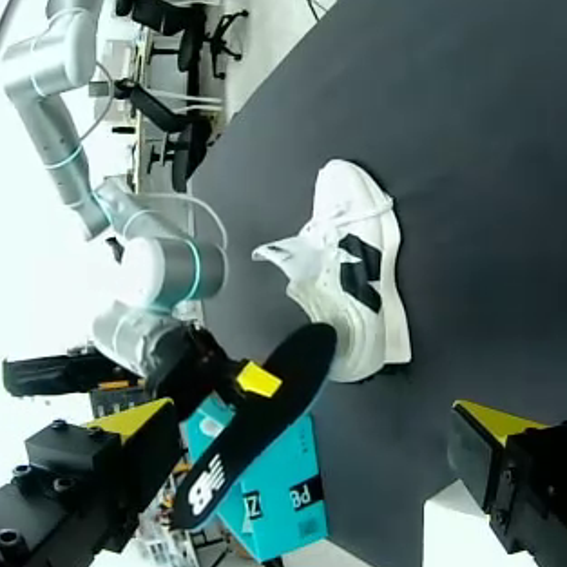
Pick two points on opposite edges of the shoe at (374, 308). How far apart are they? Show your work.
True size ≈ 22.3 cm
Edges: (313, 214), (408, 361)
Apparent size = √((408 − 313)² + (361 − 214)²) = 175 px
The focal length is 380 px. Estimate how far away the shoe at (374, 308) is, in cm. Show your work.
Depth = focal length × true size / apparent size = 380 × 22.3 / 175 = 48.4 cm
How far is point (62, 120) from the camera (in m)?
0.56
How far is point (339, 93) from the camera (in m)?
0.56
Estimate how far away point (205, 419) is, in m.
0.87
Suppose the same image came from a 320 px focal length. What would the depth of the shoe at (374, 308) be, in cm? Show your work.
Depth = focal length × true size / apparent size = 320 × 22.3 / 175 = 40.8 cm
